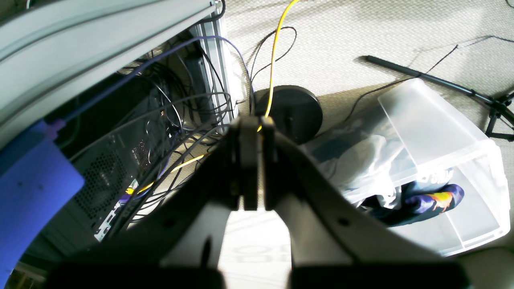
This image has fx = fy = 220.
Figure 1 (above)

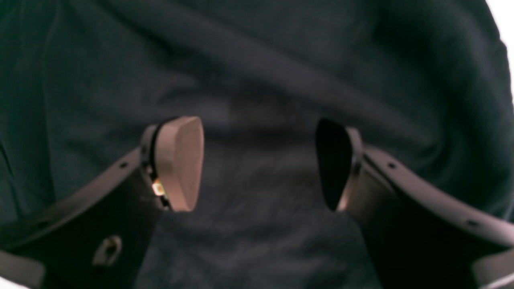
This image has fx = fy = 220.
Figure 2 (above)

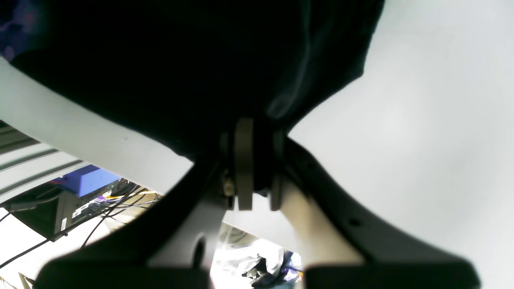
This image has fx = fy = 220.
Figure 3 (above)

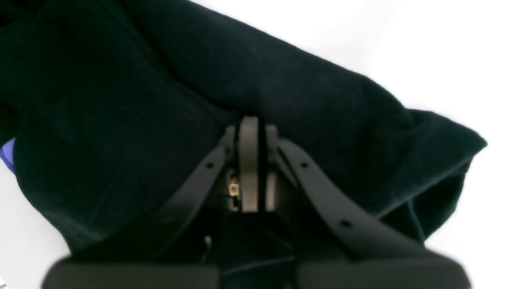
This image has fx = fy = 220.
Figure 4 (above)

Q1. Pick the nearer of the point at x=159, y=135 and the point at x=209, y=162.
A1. the point at x=209, y=162

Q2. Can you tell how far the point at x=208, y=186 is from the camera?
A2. 0.074 meters

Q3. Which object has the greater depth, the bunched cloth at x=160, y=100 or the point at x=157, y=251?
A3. the bunched cloth at x=160, y=100

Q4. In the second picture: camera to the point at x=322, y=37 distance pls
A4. 0.165 meters

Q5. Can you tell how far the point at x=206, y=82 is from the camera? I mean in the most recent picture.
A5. 0.134 meters

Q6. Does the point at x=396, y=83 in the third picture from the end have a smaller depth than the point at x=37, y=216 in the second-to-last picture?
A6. yes

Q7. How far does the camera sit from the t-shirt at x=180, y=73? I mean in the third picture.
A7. 0.129 meters

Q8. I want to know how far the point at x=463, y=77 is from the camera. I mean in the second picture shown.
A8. 0.144 meters

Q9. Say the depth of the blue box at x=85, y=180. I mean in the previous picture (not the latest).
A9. 0.318 meters

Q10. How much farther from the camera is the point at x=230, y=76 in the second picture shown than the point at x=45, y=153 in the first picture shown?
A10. 0.047 meters

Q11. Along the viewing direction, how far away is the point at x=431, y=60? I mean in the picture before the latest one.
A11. 0.130 meters

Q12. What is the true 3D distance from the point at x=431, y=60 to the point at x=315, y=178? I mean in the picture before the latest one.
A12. 0.118 meters

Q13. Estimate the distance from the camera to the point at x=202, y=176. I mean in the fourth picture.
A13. 0.080 meters

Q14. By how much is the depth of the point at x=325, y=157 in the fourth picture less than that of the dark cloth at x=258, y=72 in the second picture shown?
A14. 0.038 meters

